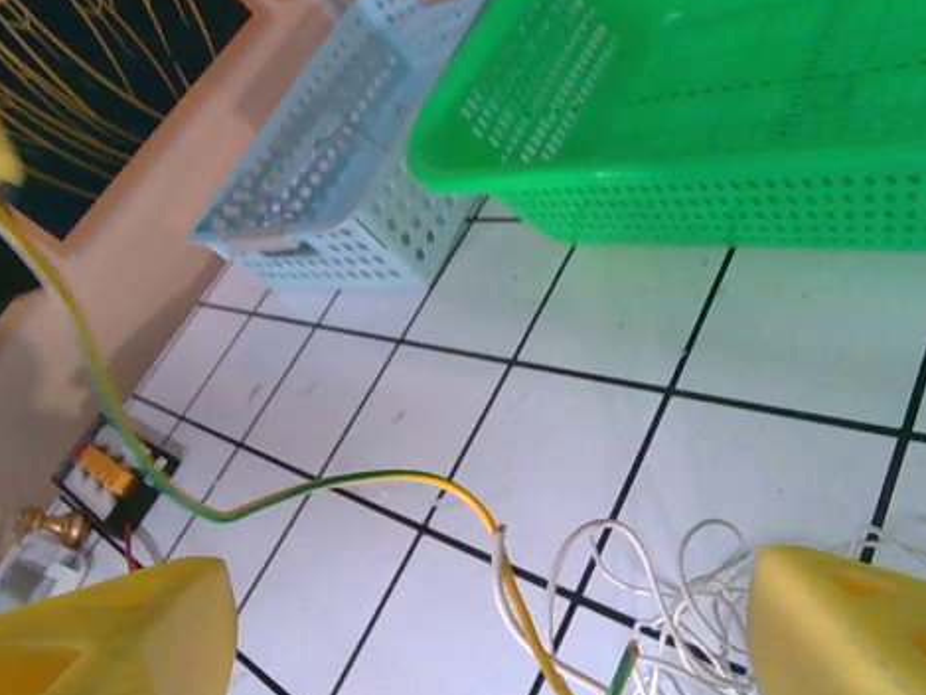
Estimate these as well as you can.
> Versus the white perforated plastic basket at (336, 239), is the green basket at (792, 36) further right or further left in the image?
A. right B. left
A
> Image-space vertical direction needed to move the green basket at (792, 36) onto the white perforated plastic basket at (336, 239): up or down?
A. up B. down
B
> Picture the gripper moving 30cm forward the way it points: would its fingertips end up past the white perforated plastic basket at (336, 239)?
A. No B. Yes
A
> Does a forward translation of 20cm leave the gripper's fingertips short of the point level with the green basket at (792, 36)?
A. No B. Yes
B
